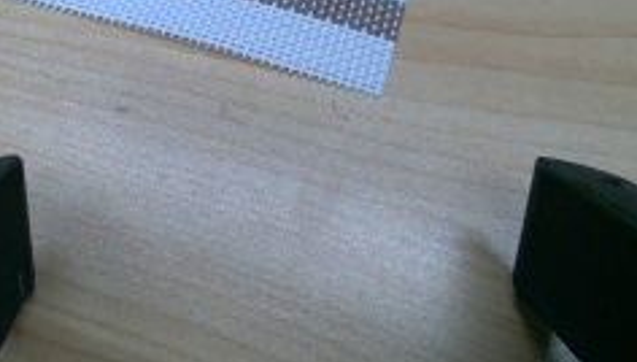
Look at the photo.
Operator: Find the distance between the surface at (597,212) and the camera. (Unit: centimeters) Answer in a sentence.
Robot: The surface at (597,212) lies at roughly 7.9cm from the camera.
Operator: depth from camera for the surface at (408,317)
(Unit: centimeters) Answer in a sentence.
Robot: The surface at (408,317) has a depth from the camera of 10.5cm.
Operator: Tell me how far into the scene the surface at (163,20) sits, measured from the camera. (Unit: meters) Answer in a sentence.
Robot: In camera coordinates, the surface at (163,20) has a depth of 0.123m.
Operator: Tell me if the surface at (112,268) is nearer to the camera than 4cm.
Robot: nope
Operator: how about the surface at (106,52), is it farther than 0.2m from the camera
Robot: nope
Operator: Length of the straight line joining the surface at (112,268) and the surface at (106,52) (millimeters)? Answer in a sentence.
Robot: Measured point to point, the surface at (112,268) and the surface at (106,52) are 47mm apart.
